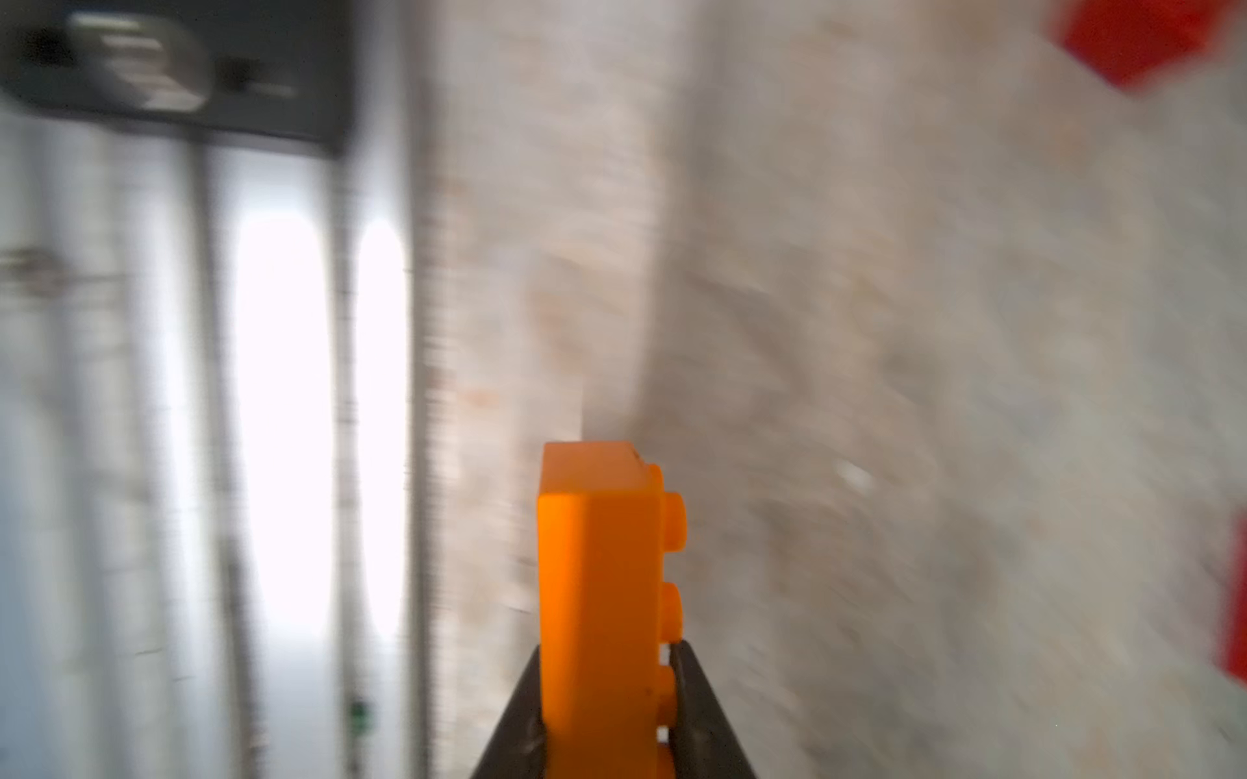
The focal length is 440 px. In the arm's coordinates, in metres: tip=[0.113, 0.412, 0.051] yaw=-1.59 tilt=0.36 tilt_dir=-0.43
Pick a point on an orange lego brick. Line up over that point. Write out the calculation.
Orange lego brick: pixel (599, 653)
Spot straight below the gripper: (589, 570)
Gap right in the image ~ -0.005 m (as if seen from straight overhead; perspective puts the point's pixel right of the landing spot)
Gap up in the image ~ 0.023 m (as if seen from straight overhead; perspective puts the point's pixel below the landing spot)
Image right, in the arm's axes = (cos(yaw), sin(yaw)) = (cos(-1.59), sin(-1.59)) = (-0.019, -1.000)
Image up, in the arm's axes = (-sin(yaw), cos(yaw)) = (1.000, -0.019)
Move = gap right * image right + gap up * image up = -0.005 * (-0.019, -1.000) + 0.023 * (1.000, -0.019) = (0.023, 0.005) m
Target = tip + move = (0.113, 0.412) + (0.023, 0.005) = (0.136, 0.417) m
Length of the move = sqrt(0.023**2 + 0.005**2) = 0.024 m
Lined up before the move (within 0.02 m)? 0.024 >= 0.02, so no
